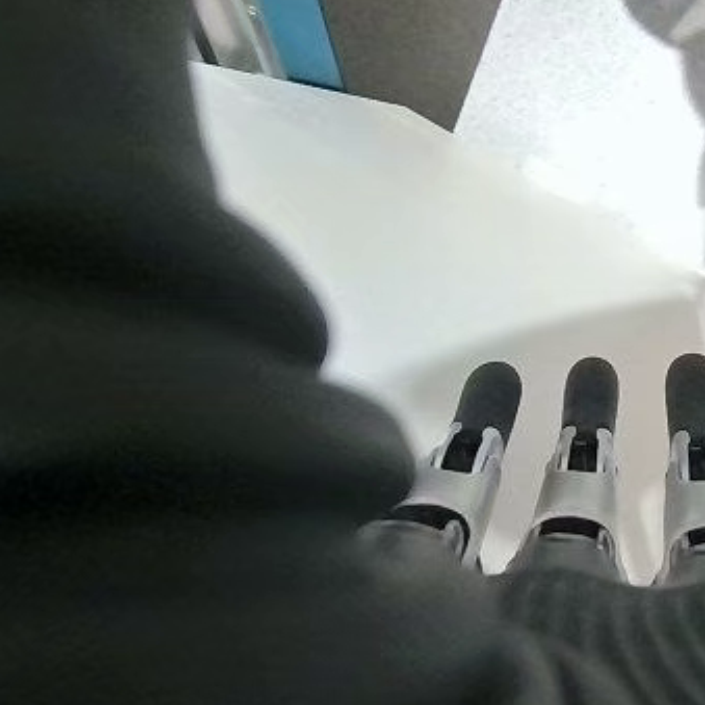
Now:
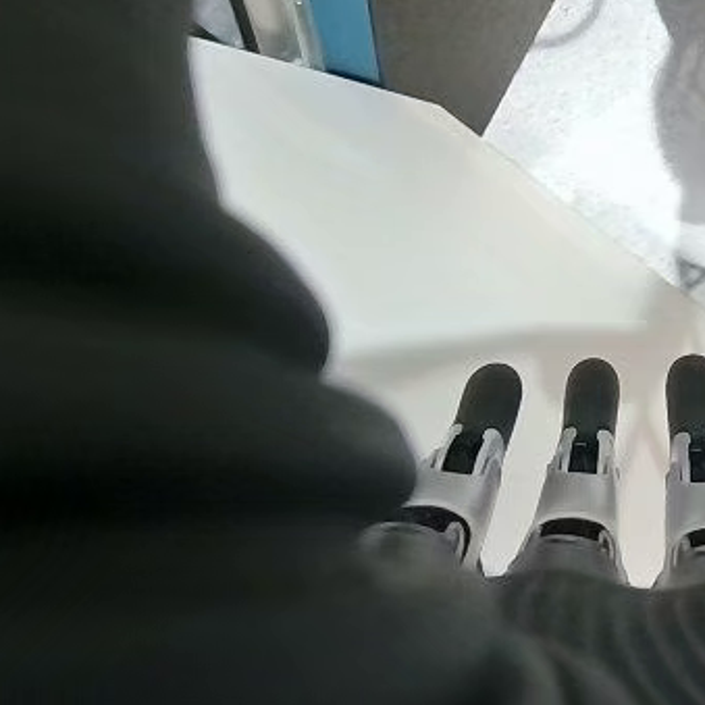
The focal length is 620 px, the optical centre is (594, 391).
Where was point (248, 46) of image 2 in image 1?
[209, 62]
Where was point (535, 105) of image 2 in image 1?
[499, 96]
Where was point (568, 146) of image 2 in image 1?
[538, 133]
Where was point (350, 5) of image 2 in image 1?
[305, 12]
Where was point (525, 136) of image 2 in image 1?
[494, 129]
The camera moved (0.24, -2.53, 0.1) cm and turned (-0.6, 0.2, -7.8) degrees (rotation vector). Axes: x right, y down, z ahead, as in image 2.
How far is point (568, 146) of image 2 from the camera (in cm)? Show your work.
Same point in image 1: (538, 133)
Lens distortion: small
Without the rotation = (538, 133) rotated by (0.6, -0.2, 7.8) degrees = (572, 120)
Disparity in y = 120 - 146 = -26 px
Pixels from centre = 120 - 391 = -271 px
Depth = (focal length * move down - pixels from centre * move ahead) / disparity = (620 * (-2.53) - (-271) * 0.1) / (-26) = (-1568.6 - (-27.1)) / (-26) = -1541.5 / (-26) = 59.3 cm
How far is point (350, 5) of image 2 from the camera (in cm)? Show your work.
Same point in image 1: (305, 12)
Lens distortion: small
Without the rotation = (305, 12) rotated by (0.6, -0.2, 7.8) degrees = (355, -34)
Disparity in y = -34 - 5 = -39 px
Pixels from centre = -34 - 391 = -425 px
Depth = (focal length * move down - pixels from centre * move ahead) / disparity = (620 * (-2.53) - (-425) * 0.1) / (-39) = (-1568.6 - (-42.5)) / (-39) = -1526.1 / (-39) = 39.1 cm
